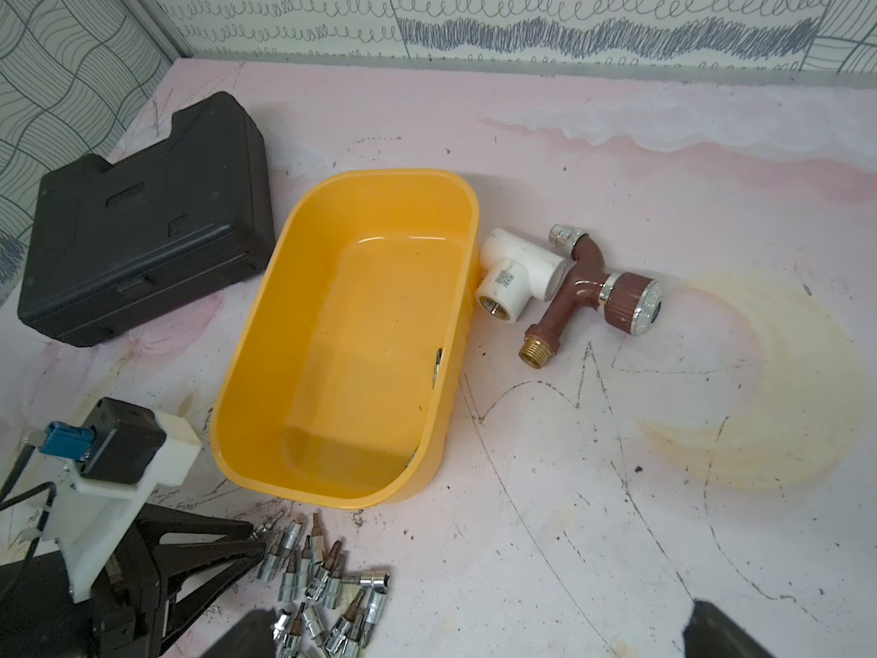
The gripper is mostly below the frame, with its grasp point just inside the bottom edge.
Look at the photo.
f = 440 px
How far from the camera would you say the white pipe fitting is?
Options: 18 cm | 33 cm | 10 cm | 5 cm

33 cm

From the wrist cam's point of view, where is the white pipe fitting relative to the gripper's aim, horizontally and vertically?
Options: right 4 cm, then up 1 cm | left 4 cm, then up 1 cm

right 4 cm, then up 1 cm

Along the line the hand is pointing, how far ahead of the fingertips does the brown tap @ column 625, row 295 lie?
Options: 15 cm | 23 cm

23 cm

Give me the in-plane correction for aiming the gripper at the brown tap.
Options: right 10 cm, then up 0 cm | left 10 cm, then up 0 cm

right 10 cm, then up 0 cm

